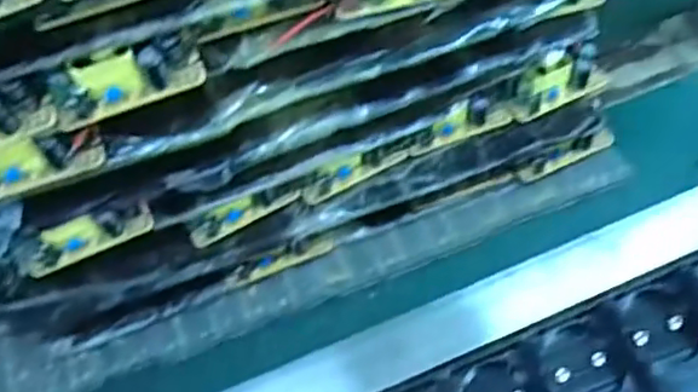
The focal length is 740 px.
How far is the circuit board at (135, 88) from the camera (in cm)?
31.4
